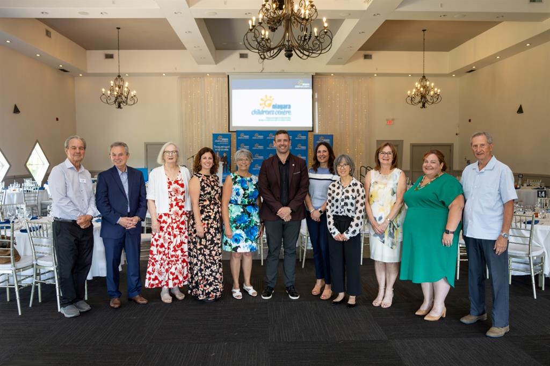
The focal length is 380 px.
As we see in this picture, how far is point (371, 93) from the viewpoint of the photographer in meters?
12.9

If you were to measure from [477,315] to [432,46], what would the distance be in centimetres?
1021

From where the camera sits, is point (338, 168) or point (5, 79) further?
point (5, 79)

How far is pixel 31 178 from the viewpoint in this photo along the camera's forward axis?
10.3m

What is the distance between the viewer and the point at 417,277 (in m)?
3.50

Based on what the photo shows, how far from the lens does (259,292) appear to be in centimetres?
437

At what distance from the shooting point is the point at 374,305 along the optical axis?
395 cm

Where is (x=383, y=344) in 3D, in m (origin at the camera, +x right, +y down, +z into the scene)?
(0.90, 1.34, 3.12)

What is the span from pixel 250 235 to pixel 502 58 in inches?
401

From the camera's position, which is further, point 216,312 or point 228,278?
point 228,278

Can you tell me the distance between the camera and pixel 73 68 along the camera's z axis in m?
11.5

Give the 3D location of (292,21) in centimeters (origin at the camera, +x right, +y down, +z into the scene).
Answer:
(24, -216, 503)

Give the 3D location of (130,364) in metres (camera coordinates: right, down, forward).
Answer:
(-1.08, 1.36, 2.82)

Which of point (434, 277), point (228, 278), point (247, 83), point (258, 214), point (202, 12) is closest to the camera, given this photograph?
point (434, 277)

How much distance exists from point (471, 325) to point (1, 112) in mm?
10393

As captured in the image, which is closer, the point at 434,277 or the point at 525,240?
the point at 434,277

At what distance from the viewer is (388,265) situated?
3.85 metres

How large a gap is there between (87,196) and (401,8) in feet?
21.7

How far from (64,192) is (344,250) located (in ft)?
9.27

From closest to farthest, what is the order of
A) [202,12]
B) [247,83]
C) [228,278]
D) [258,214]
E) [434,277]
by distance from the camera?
[434,277], [258,214], [228,278], [202,12], [247,83]

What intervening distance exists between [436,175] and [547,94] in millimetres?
7741

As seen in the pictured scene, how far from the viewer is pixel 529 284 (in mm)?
4695

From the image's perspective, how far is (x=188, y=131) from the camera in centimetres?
1277
